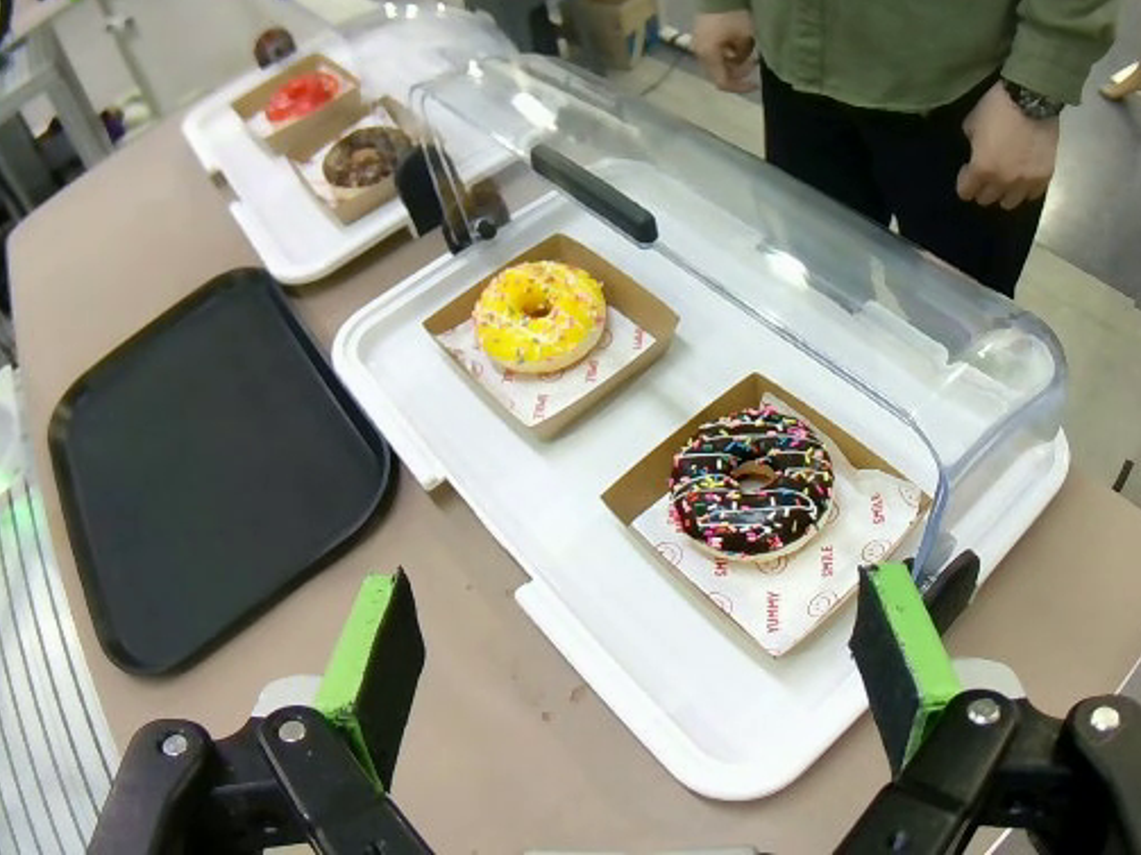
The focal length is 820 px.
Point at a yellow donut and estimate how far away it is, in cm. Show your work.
Pixel: (538, 316)
Opposite edges: (472, 317), (604, 317)
Size in pixels = 604 - 472 = 132 px
Actual size ≈ 9.4 cm
Depth = focal length × actual size / size in pixels = 820 × 9.4 / 132 = 58.4 cm
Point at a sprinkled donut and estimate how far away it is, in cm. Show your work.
Pixel: (770, 445)
Opposite edges: (672, 481), (831, 481)
Size in pixels = 831 - 672 = 159 px
Actual size ≈ 8.9 cm
Depth = focal length × actual size / size in pixels = 820 × 8.9 / 159 = 45.9 cm
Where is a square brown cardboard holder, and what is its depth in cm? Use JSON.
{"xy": [629, 298], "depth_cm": 58.6}
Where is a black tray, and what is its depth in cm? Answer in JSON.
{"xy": [221, 468], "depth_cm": 54.8}
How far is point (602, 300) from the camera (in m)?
0.581
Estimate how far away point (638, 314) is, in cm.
58.3
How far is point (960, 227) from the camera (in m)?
0.861
